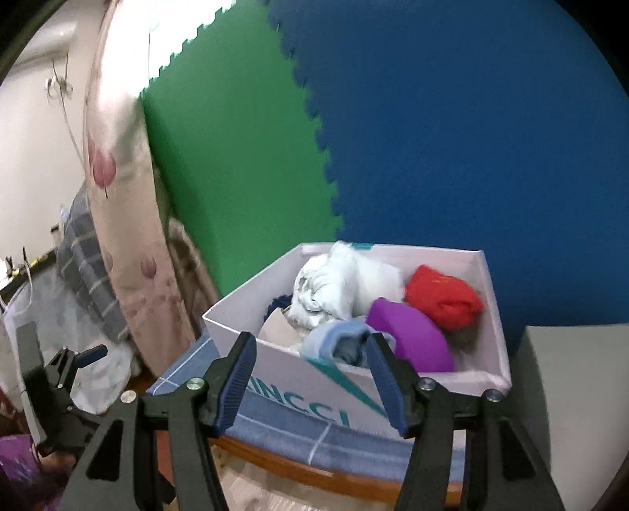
point (105, 286) minus point (374, 395) depth (cm) = 55
camera proximity point (373, 458) vs point (269, 307) = point (373, 458)
closer to viewer point (122, 248) vs point (321, 289) = point (321, 289)
